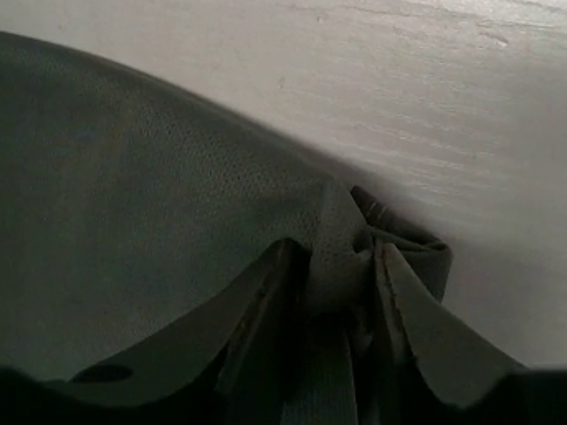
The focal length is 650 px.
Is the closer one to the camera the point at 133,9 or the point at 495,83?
the point at 495,83

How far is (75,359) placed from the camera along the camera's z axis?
20.9cm

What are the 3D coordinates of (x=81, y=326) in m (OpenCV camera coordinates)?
(-0.059, 0.034, 0.203)

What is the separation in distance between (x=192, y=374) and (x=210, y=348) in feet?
0.036

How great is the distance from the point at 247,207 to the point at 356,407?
56 mm

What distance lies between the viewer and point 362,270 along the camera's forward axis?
14.6 centimetres

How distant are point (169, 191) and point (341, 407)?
0.072m

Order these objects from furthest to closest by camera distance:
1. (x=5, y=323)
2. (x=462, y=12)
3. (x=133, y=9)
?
(x=5, y=323) > (x=133, y=9) > (x=462, y=12)

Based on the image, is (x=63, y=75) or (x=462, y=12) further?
(x=63, y=75)

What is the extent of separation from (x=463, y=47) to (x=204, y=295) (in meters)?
0.094

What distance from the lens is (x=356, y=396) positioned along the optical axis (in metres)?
0.154

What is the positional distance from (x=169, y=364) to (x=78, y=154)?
121mm

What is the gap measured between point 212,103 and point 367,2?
5.2cm

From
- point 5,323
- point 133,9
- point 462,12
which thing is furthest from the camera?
point 5,323

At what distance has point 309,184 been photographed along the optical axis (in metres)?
0.164

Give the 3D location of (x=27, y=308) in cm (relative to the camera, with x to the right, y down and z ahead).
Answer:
(-7.8, 2.9, 21.0)

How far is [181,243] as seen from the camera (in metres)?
0.180

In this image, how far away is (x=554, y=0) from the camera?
142 mm

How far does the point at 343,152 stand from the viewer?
172 millimetres

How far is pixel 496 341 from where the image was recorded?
0.550 feet

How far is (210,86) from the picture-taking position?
18.2 centimetres

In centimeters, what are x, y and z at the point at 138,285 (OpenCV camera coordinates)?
(-4.0, 2.0, 18.9)

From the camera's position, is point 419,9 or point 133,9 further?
point 133,9
